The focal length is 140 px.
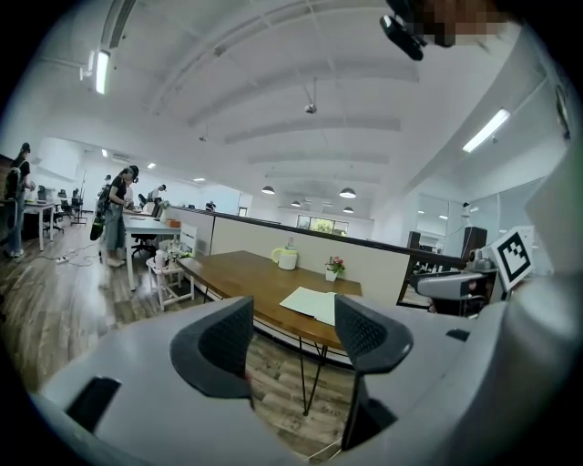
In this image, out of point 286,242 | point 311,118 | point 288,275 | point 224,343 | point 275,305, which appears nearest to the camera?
point 224,343

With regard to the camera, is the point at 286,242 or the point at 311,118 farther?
the point at 311,118

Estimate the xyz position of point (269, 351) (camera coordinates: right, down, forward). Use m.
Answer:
(-0.214, 1.000, 0.897)

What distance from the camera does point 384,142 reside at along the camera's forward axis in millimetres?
2818

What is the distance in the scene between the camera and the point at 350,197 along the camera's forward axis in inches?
161.83

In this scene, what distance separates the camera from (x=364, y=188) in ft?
16.664

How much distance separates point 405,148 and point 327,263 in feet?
10.040

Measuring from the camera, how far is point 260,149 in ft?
13.888

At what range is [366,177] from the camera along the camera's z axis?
4.535 metres

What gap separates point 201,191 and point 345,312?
570.2cm

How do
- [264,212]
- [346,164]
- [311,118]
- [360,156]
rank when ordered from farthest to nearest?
[264,212]
[346,164]
[360,156]
[311,118]

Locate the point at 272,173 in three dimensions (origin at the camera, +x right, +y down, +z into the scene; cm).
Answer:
(-94.9, -241.9, 550.9)

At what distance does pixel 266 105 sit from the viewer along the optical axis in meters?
2.417

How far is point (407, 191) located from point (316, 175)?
3.468 meters

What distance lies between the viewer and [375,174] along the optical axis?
4203mm

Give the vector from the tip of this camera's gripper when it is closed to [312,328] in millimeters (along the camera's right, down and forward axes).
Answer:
(48, 257, 268)

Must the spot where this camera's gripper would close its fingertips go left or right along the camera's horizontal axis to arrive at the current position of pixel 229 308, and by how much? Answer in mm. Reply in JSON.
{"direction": "left", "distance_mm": 50}

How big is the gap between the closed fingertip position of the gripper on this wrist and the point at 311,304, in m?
0.474

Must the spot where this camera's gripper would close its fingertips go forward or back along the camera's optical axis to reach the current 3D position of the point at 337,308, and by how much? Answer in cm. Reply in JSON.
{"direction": "back", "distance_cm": 2.1}

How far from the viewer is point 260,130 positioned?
3.310 metres

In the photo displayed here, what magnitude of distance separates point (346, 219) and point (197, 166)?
5802 mm

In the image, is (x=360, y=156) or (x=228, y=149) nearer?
(x=360, y=156)

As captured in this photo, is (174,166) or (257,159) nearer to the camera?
(174,166)

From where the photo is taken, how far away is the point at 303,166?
4913 millimetres

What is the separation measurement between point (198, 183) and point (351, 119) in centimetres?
519.5

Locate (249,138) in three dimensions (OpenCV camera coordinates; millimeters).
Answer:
(-1436, -2860, 3687)

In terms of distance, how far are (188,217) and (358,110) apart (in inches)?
146.84
